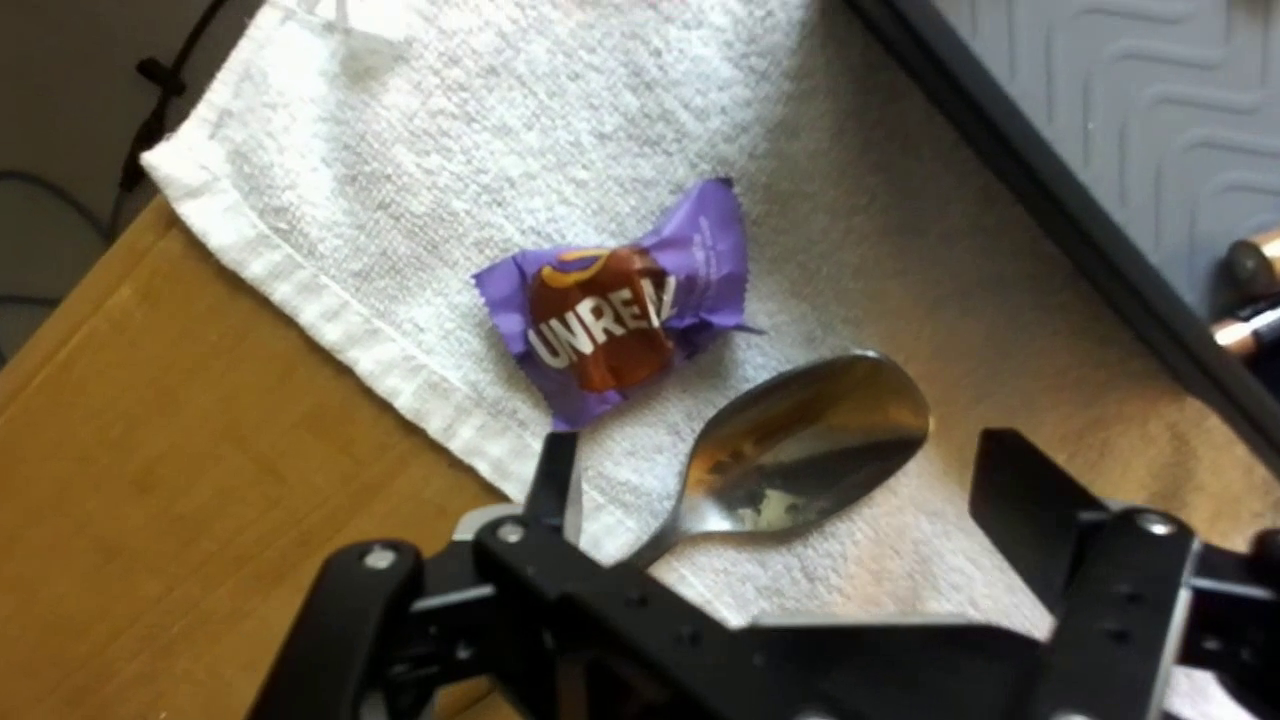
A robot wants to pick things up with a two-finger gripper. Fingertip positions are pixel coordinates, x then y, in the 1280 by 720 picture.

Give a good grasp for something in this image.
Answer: [[480, 355], [780, 215]]

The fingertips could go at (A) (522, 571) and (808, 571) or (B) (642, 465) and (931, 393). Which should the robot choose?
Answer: B

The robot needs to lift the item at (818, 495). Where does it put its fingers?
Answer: [[760, 324], [820, 536]]

